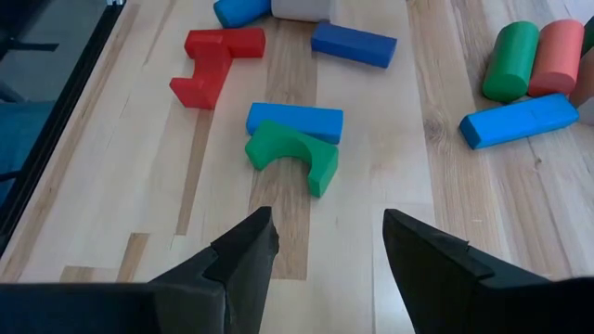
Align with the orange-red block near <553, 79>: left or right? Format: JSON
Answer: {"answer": "right"}
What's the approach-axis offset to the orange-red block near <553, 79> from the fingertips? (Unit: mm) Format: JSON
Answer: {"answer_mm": 135}
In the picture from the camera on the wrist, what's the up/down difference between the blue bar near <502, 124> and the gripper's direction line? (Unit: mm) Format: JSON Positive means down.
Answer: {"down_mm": -8}
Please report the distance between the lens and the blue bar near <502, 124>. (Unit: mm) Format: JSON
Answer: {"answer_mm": 219}
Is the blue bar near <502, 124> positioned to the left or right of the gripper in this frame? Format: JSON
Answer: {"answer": "right"}
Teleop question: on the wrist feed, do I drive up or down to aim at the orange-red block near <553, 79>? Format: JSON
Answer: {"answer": "up"}
